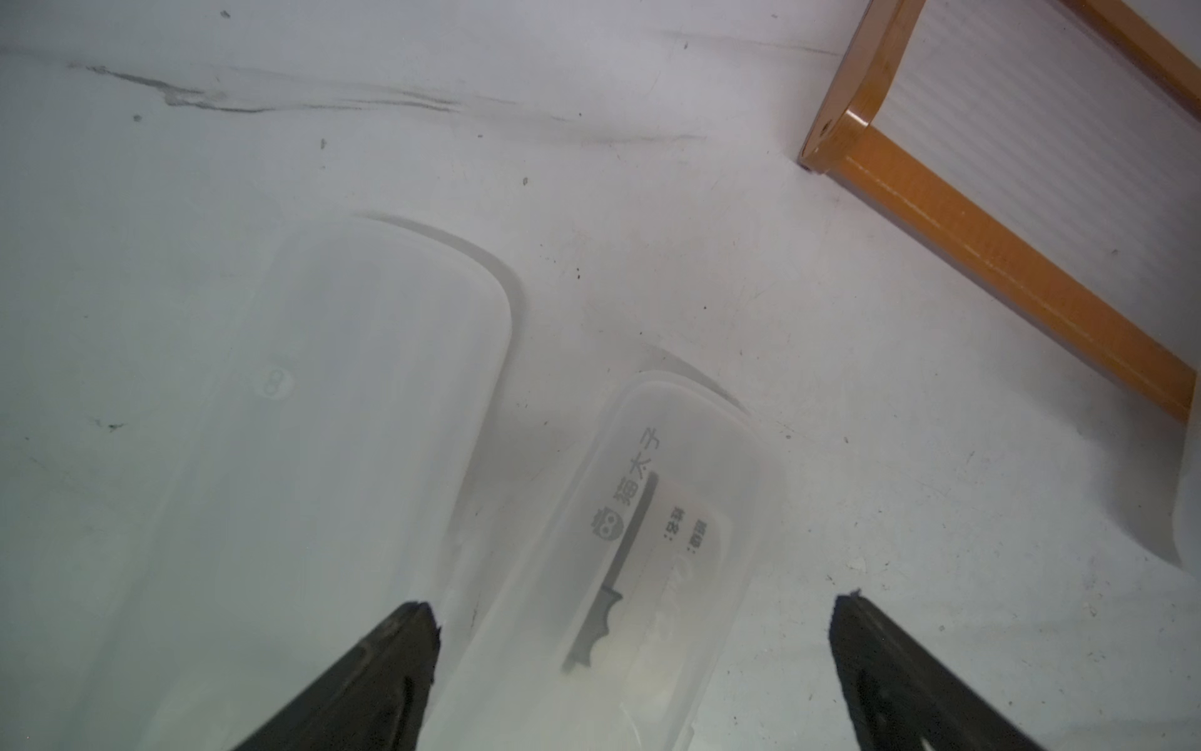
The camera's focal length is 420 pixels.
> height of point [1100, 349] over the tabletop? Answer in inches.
0.8
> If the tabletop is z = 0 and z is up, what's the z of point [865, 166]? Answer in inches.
0.8
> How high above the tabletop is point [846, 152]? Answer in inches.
0.9
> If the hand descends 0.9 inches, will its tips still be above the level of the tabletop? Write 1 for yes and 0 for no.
1
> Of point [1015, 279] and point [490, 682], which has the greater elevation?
point [1015, 279]
